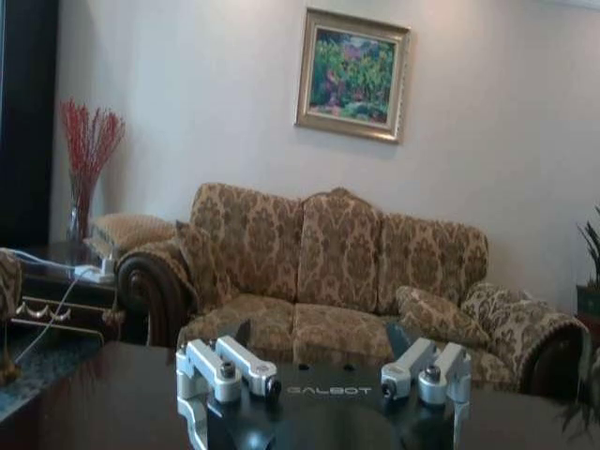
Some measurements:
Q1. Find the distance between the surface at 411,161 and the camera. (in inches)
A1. 91.5 inches

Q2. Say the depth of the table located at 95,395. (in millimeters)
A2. 724 millimeters

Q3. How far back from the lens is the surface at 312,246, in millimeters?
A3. 2010 millimeters

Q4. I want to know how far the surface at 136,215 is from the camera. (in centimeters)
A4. 205.1 centimeters

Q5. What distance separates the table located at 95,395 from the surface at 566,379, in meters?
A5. 1.951 meters

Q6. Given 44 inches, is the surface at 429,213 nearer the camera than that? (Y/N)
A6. N

